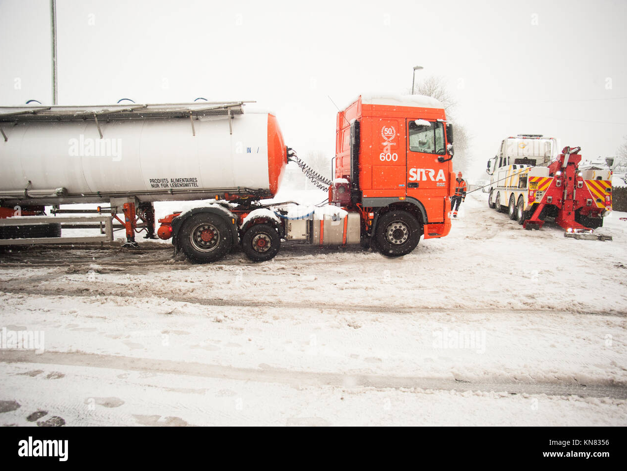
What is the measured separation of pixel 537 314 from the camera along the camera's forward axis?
476 centimetres

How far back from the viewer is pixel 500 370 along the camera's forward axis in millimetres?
3311

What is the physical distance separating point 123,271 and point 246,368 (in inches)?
189

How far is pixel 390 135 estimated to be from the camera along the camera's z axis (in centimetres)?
760

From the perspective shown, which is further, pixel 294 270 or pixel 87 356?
pixel 294 270

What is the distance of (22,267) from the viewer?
694 cm

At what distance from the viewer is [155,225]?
8590 millimetres

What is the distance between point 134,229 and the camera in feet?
25.6

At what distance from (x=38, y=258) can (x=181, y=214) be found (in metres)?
3.79

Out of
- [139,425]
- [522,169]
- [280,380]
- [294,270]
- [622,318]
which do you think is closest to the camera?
[139,425]

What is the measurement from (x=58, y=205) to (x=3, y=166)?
1.30 meters

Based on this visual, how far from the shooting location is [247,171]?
24.3 feet

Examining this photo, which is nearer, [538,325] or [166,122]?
[538,325]

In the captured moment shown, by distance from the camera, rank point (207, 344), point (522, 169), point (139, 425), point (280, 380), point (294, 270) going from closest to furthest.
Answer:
point (139, 425)
point (280, 380)
point (207, 344)
point (294, 270)
point (522, 169)

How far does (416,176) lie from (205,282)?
212 inches

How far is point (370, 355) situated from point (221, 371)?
1581 millimetres

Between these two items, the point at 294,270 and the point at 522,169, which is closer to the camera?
the point at 294,270

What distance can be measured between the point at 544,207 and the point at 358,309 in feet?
35.9

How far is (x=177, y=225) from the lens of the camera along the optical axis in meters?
7.19

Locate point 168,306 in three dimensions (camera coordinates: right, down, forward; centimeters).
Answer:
(-218, 107, 485)

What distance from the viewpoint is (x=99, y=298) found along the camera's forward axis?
5.16 meters

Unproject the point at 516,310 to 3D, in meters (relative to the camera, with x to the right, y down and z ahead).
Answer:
(3.08, 1.14, 4.88)

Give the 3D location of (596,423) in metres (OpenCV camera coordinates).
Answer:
(2.29, 1.52, 2.61)
